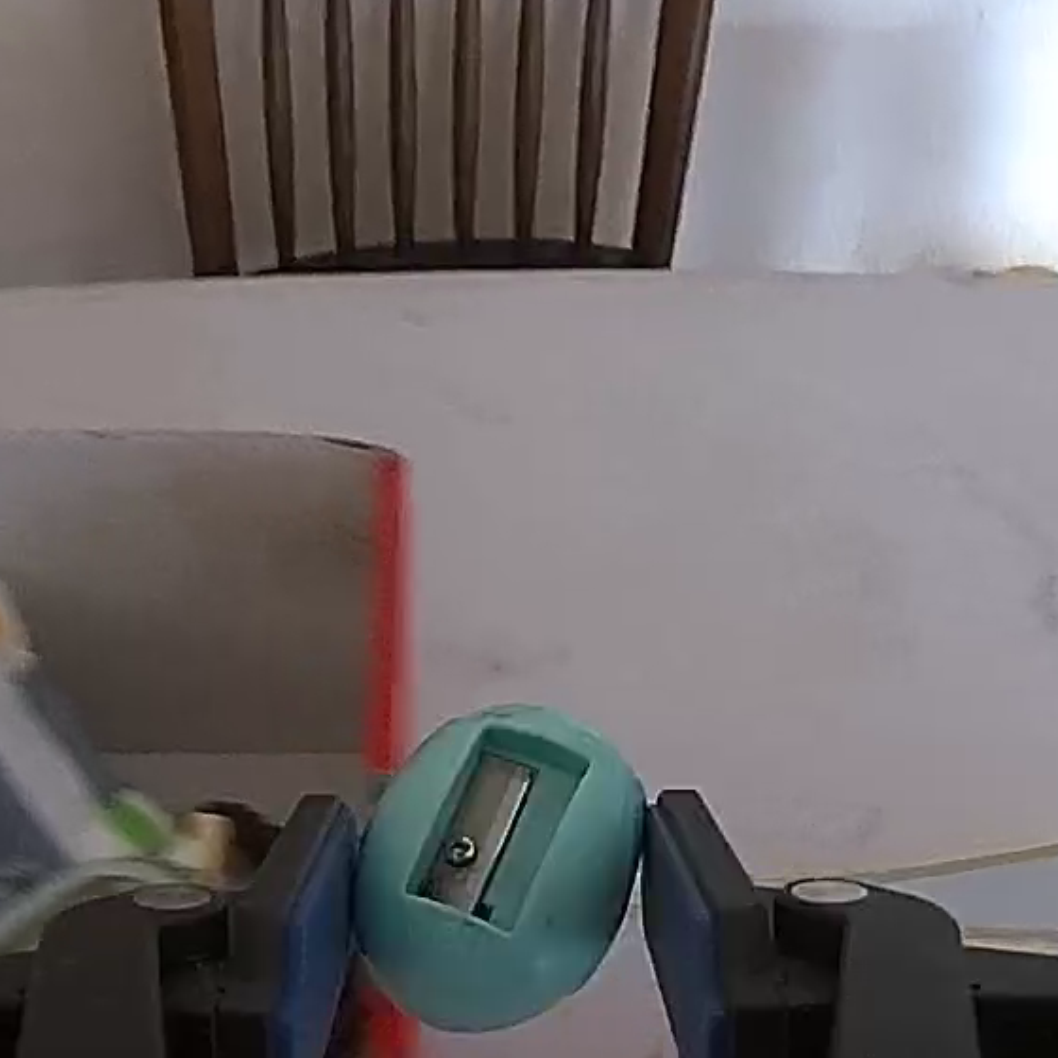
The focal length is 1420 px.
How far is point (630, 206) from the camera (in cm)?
123.5
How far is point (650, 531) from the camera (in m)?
0.47
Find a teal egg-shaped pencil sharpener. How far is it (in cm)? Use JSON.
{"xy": [499, 870], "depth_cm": 14.0}
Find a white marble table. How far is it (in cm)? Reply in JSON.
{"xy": [892, 518], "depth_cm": 47.8}
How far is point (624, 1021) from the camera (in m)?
0.33
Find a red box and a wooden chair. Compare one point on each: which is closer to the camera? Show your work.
Red box: pixel (395, 631), depth ≈ 27.9 cm
Wooden chair: pixel (439, 65), depth ≈ 114.8 cm
Comparison: 27.9 < 114.8
Closer: red box
